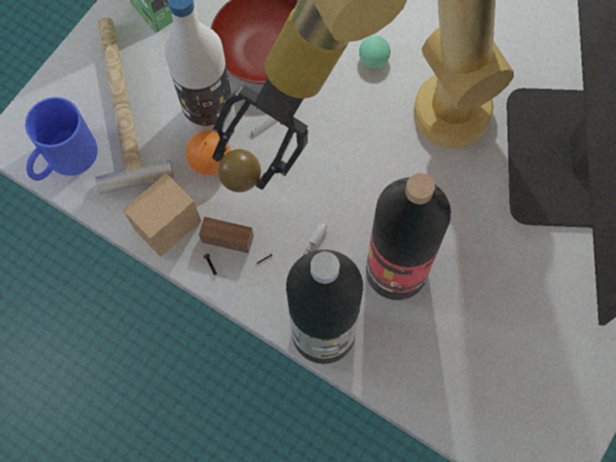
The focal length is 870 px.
the bottle at (x=323, y=304) distance to camera (centimetres)	94.6
sensor-to-box at (x=163, y=215) distance (centimetres)	117.6
closest between the spot at pixel (x=558, y=448) and the spot at pixel (x=267, y=413)	spot at pixel (x=558, y=448)
far object the spot at pixel (x=165, y=215) vs the spot at pixel (x=320, y=294)	spot at pixel (x=165, y=215)
depth difference (the spot at pixel (x=388, y=40) farther than the ball at (x=239, y=170)) (centimetres)	25.5
